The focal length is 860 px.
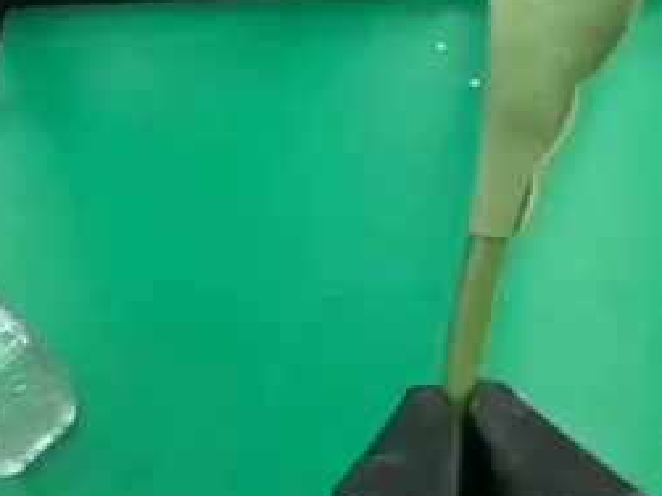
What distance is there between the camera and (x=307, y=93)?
1.702 ft

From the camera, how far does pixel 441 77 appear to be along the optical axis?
51.4 cm

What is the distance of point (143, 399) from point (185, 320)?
0.153 feet

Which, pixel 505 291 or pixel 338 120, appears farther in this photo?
pixel 338 120

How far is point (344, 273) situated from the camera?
1.487ft

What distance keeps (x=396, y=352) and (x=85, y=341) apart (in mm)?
162

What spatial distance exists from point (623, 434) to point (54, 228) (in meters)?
0.324

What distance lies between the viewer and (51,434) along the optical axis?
409mm

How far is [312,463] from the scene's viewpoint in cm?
40.2

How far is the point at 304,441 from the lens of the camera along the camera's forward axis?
1.339ft

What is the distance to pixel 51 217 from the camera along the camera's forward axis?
0.495m

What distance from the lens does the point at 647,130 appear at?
1.564 feet

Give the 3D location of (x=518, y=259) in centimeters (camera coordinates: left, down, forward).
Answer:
(-9.8, 0.6, 44.5)

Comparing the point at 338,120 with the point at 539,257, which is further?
the point at 338,120

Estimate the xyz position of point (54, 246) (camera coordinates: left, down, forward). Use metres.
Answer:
(0.154, 0.000, 0.484)

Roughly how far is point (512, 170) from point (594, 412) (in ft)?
1.063

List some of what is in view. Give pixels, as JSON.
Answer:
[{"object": "bare stem", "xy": [462, 339]}]
